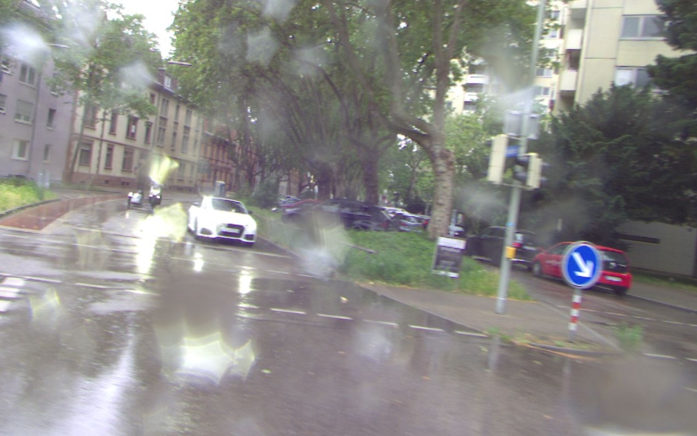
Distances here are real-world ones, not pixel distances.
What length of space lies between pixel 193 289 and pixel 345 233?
1060 cm

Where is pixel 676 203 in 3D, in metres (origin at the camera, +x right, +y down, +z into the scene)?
(14.11, -0.63, 26.29)

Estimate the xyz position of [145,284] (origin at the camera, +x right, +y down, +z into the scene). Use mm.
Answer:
(-3157, 993, 8347)

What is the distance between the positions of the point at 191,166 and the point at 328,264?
64.1 meters

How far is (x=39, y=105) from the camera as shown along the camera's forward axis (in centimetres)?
4066

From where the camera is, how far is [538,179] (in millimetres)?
10854

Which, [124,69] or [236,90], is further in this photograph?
[236,90]

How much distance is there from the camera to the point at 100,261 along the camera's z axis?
9.70 meters

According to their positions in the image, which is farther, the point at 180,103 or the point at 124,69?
the point at 180,103

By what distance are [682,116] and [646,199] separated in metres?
3.90

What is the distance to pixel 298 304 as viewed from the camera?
348 inches

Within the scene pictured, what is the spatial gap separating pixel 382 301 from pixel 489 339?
451 centimetres

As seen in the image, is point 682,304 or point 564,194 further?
point 564,194

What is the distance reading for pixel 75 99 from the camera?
126 ft

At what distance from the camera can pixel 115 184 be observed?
2127 inches

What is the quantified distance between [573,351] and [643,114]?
23.1 meters

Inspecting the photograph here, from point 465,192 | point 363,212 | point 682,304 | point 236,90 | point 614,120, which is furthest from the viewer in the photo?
point 465,192

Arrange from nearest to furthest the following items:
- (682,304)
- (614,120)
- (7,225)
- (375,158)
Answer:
(7,225)
(682,304)
(375,158)
(614,120)

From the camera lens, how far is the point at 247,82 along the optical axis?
35949 mm

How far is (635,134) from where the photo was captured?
2730cm

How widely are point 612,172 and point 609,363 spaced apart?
70.7 ft

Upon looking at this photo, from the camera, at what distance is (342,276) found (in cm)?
1279

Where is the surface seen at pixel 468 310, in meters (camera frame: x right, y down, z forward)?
(2.18, 1.66, 10.75)
